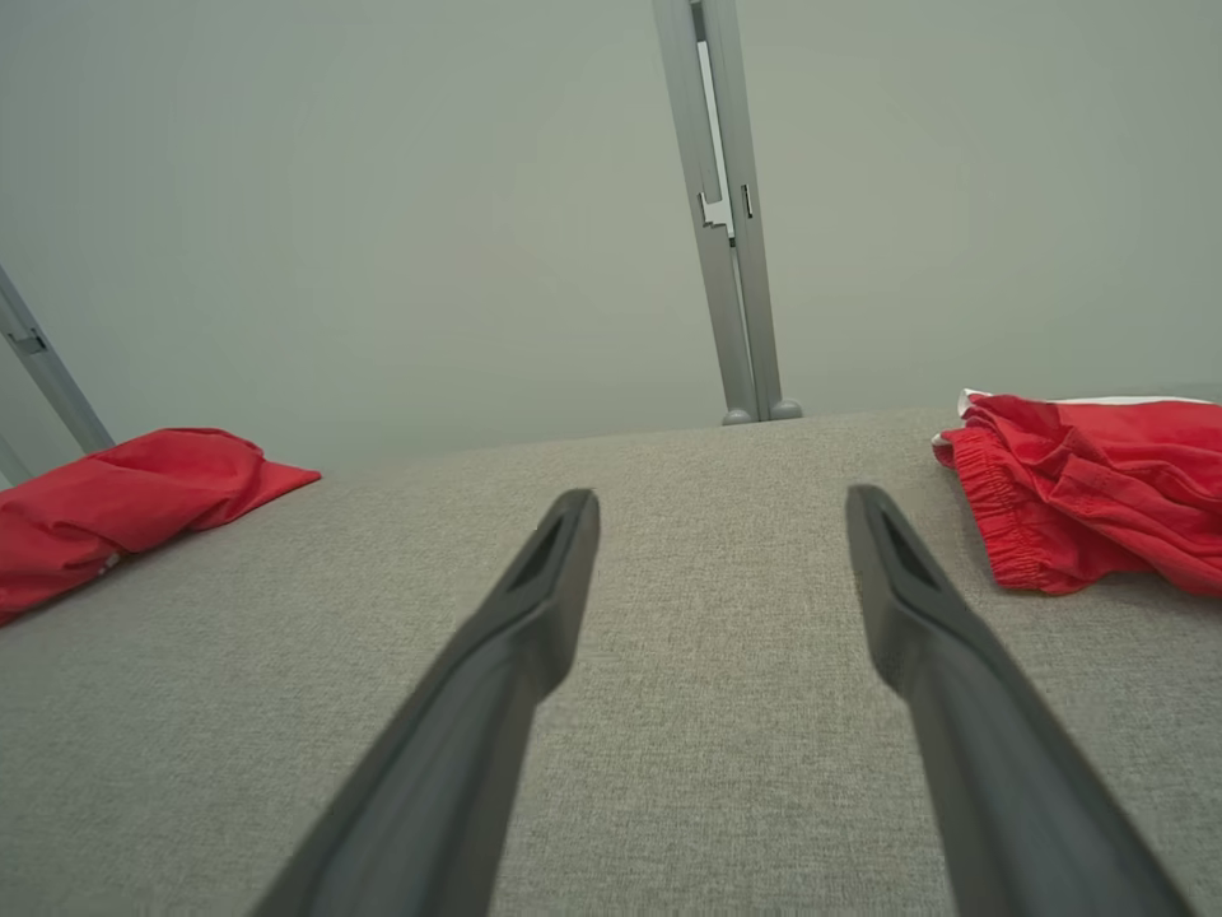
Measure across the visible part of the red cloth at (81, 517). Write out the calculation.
True size ≈ 7.2 cm
Endpoints: (59, 468), (104, 569)
Apparent size = √((104 - 59)² + (569 - 468)²) = 111 px
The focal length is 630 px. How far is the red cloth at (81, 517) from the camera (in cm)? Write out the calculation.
Depth = focal length × true size / apparent size = 630 × 7.2 / 111 = 40.9 cm
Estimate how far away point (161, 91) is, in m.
0.607
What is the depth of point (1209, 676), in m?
0.219
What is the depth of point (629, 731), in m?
0.235
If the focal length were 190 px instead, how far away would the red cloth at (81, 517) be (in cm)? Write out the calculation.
Depth = focal length × true size / apparent size = 190 × 7.2 / 111 = 12.3 cm
